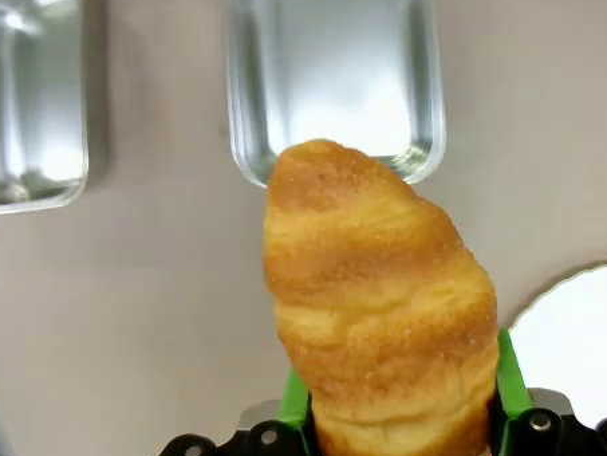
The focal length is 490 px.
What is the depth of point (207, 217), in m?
0.356
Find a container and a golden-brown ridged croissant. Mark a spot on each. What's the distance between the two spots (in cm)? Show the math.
Container: pixel (331, 54), depth: about 33.6 cm
Golden-brown ridged croissant: pixel (385, 305), depth: about 11.1 cm
Gap across the image: about 15.0 cm
Depth gap = 33.6 - 11.1 = 22.5 cm
Straight-line distance = sqrt(gap across the image^2 + depth gap^2) = sqrt(15.0^2 + 22.5^2) = 27.0 cm
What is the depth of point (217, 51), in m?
0.332
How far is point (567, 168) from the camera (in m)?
0.353
